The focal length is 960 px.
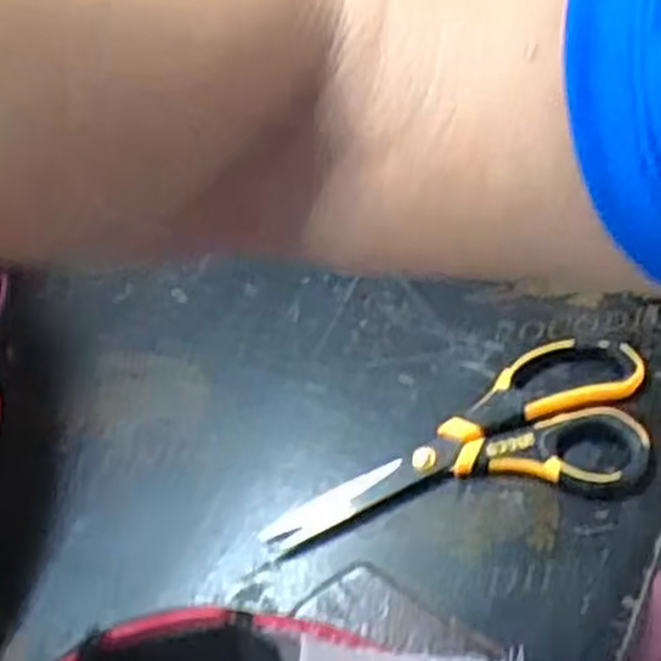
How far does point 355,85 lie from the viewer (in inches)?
9.62

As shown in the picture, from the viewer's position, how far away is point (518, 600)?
0.420 meters

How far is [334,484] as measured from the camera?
479 millimetres

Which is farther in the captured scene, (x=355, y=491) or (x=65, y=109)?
(x=355, y=491)

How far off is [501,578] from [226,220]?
0.800 feet

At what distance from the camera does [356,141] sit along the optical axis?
250 mm

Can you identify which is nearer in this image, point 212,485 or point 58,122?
point 58,122

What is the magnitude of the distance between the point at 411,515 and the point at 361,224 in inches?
8.99

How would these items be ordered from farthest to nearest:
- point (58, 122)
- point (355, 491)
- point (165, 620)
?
point (355, 491)
point (165, 620)
point (58, 122)

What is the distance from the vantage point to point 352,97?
246mm

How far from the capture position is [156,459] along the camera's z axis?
50.8 cm

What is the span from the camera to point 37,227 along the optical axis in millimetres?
241

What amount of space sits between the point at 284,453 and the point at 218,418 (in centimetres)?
4.3

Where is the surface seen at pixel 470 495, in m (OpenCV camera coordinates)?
(0.068, 0.080, 0.461)

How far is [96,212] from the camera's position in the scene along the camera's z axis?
244mm

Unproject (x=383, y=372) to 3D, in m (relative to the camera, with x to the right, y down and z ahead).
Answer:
(0.029, 0.023, 0.515)

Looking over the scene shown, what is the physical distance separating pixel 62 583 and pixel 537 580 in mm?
226

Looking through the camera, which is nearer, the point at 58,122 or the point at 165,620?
the point at 58,122

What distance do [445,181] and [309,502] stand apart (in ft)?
0.862

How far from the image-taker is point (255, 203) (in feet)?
0.852

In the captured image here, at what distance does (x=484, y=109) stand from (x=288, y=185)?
0.185 ft

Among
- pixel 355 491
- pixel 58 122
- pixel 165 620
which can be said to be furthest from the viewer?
pixel 355 491

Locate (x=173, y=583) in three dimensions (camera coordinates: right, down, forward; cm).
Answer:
(-7.5, 12.1, 45.8)
